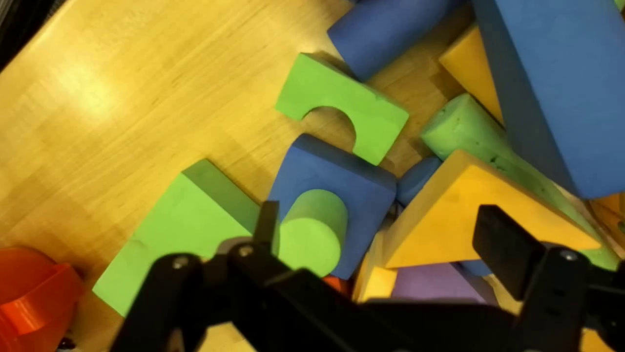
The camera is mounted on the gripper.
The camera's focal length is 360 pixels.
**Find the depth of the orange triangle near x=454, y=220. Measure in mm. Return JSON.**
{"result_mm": 178}

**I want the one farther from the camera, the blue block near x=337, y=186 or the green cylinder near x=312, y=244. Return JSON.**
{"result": "blue block"}

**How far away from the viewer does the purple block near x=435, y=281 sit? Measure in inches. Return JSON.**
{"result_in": 9.5}

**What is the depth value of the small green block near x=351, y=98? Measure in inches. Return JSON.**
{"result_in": 8.3}

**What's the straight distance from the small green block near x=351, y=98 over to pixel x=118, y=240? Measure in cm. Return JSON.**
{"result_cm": 26.0}

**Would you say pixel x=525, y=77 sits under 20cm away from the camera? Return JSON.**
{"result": true}

